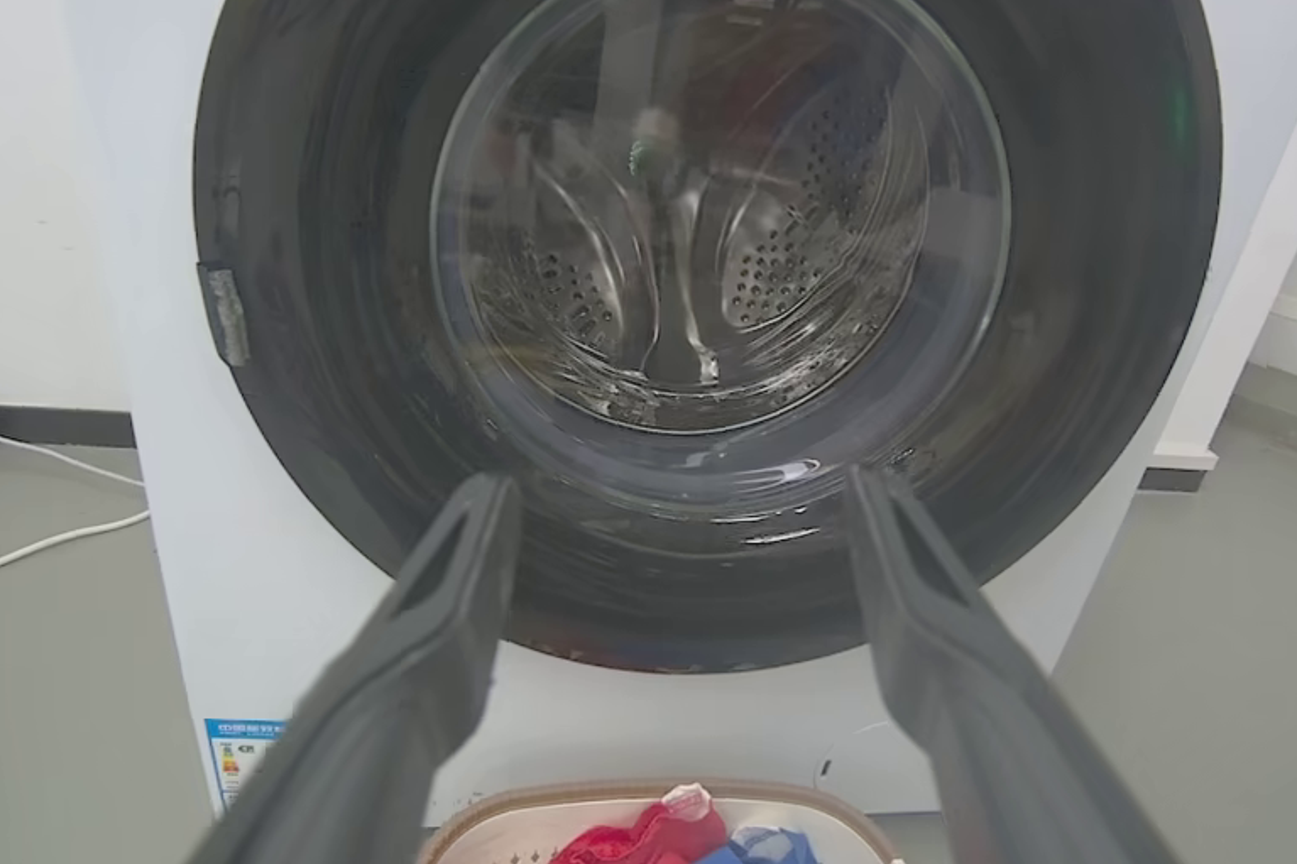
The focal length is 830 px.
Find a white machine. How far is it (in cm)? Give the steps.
Pixel: (653, 171)
Opposite edges: (122, 336), (1182, 336)
Apparent size = 1182 - 122 = 1060 px
True size: about 55.2 cm
Distance = focal length * true size / apparent size = 830 * 55.2 / 1060 = 43.2 cm
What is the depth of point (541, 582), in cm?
48.7
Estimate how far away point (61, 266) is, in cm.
94.0
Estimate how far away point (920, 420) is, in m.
0.506
